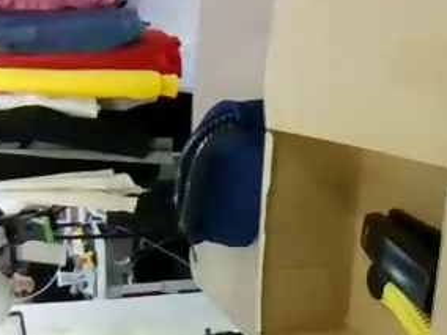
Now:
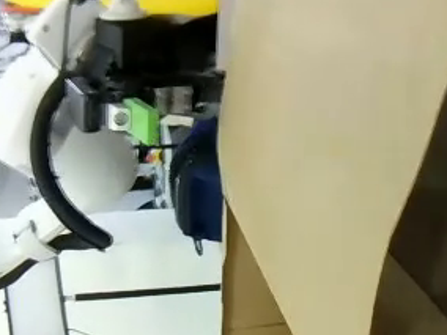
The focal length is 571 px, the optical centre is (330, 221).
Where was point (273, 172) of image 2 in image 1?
[352, 51]
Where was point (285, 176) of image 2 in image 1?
[369, 43]
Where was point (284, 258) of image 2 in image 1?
[372, 106]
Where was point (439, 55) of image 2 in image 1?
out of view
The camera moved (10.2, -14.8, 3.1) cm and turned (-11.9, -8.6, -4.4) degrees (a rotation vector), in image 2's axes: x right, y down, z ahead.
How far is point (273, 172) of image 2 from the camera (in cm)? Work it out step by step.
In image 1: (352, 51)
Lens distortion: too large to triangulate
Depth by eye: about 28.1 cm
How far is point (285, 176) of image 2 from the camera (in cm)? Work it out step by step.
In image 1: (369, 43)
Lens distortion: too large to triangulate
Depth by eye: about 26.4 cm
